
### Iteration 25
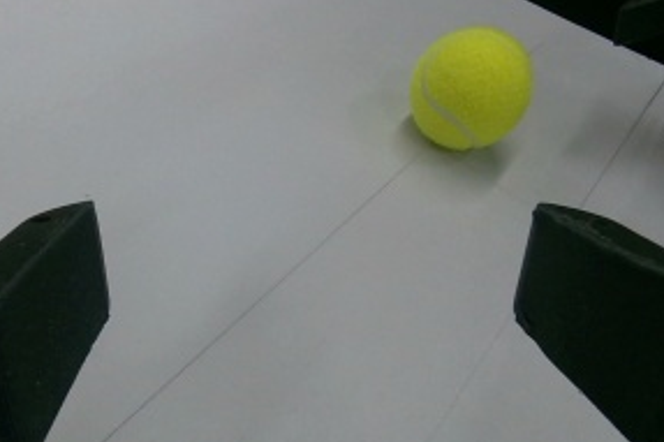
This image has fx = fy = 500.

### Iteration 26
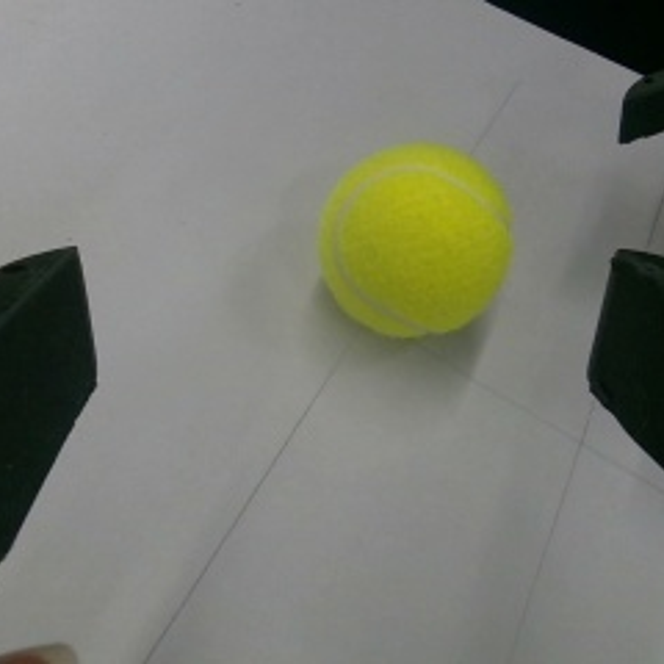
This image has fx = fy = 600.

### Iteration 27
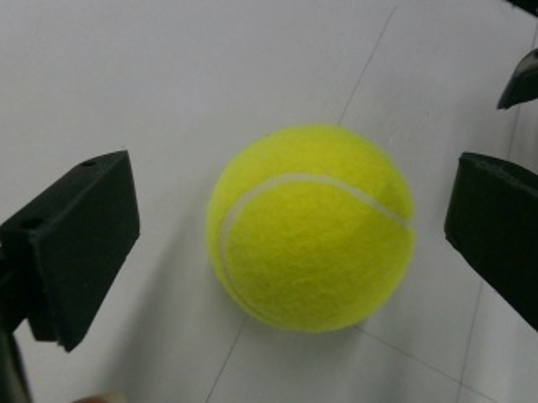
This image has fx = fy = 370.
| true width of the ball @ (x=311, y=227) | 58 mm |
